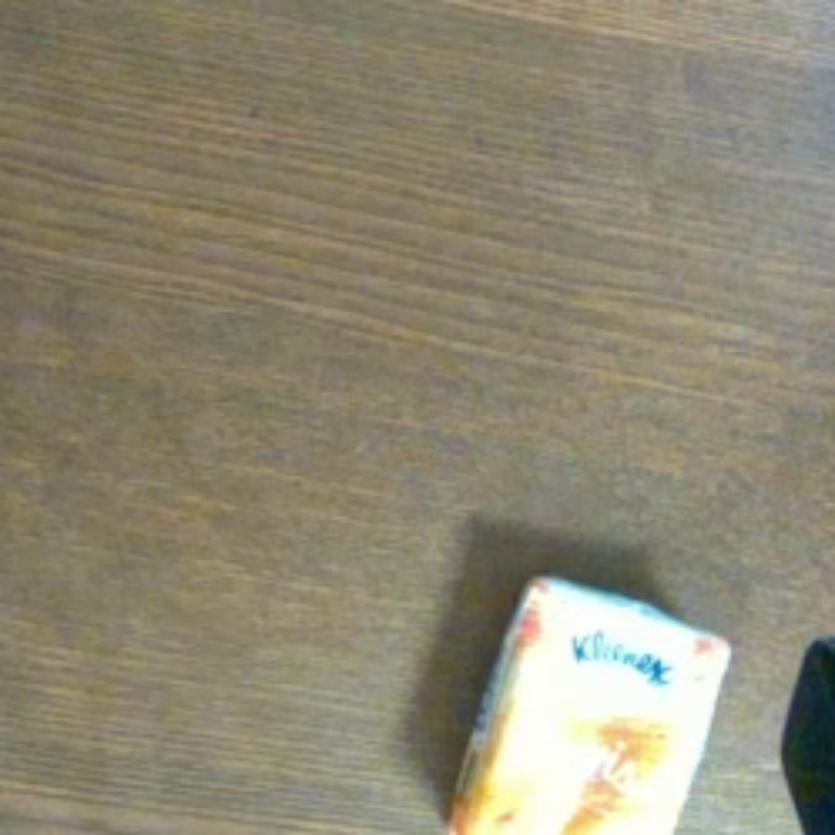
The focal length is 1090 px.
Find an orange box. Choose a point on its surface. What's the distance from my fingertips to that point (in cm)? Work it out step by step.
Where the fingertips would meet: pixel (247, 713), depth ≈ 9.5 cm
Orange box: pixel (608, 675), depth ≈ 28.8 cm
Forward = object depth − fingertip depth = 28.8 − 9.5 = 19.3 cm
Right of the fingertips ≈ 9.4 cm
Down from the fingertips ≈ 5.8 cm
Straight-line distance = √(forward² + right² + down²) = √(19.3² + 9.4² + 5.8²) = 22.2 cm
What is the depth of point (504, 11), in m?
0.334
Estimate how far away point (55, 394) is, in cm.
31.9
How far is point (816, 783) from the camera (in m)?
0.091
